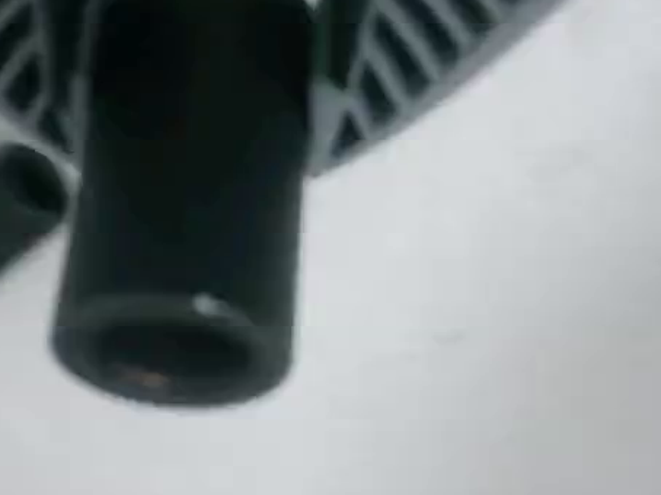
The distance separating the spot at pixel (130, 389) and the sleeve at (182, 207) is roughly 0.036 metres.
The z-distance from the camera to the sleeve at (182, 207) is 0.095 metres.
The direct distance between the spot at pixel (256, 42) and the spot at pixel (178, 355) works out to 0.055 metres.
The camera is separated from the spot at pixel (178, 355) by 0.113 metres.
From where the picture was taken, the spot at pixel (219, 144) is about 0.100 metres away.
Along the camera's viewing axis, the spot at pixel (130, 389) is 0.112 metres out.
